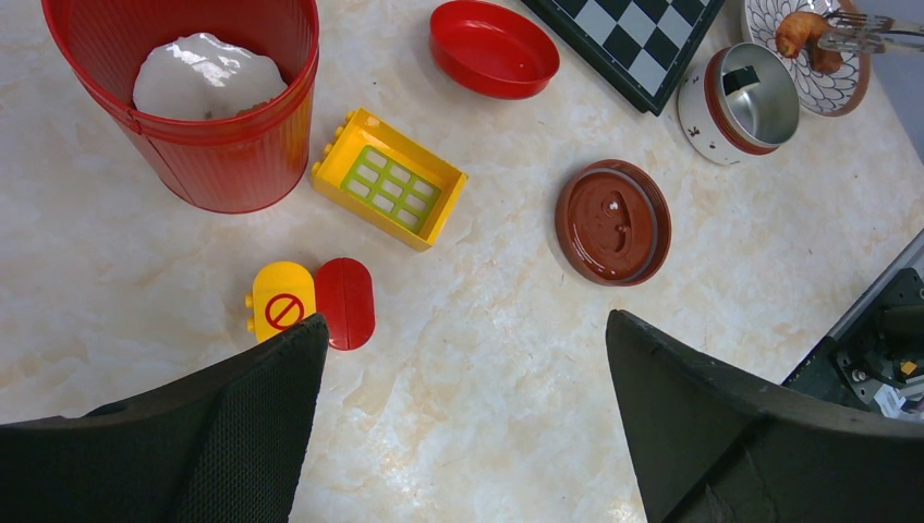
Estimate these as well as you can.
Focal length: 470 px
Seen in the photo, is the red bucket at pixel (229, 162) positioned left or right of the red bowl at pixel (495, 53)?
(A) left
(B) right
A
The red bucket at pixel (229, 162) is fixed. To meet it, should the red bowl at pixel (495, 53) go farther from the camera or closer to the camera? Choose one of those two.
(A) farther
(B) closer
B
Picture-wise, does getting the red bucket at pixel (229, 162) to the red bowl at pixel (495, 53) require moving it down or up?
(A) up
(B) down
A
